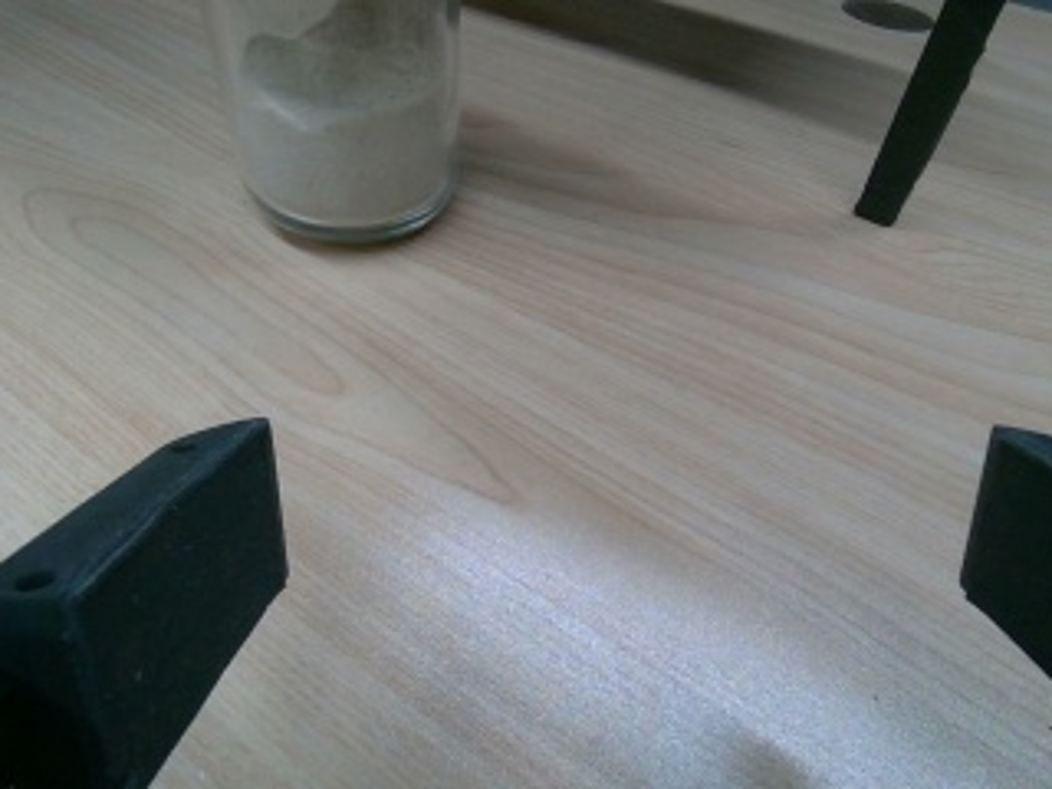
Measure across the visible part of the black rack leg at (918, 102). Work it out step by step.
Physical size ≈ 1.3 cm
Endpoints: (901, 95), (949, 117)
Apparent size = √((949 - 901)² + (117 - 95)²) = 53 px
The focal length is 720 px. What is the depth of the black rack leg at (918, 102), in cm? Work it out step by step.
Distance from the camera = focal length × physical size / apparent size = 720 × 1.3 / 53 = 17.7 cm
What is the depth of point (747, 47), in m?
0.293
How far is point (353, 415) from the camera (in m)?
0.135
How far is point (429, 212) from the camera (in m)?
0.172
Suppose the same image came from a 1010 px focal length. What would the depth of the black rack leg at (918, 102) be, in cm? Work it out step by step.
Distance from the camera = focal length × physical size / apparent size = 1010 × 1.3 / 53 = 24.8 cm
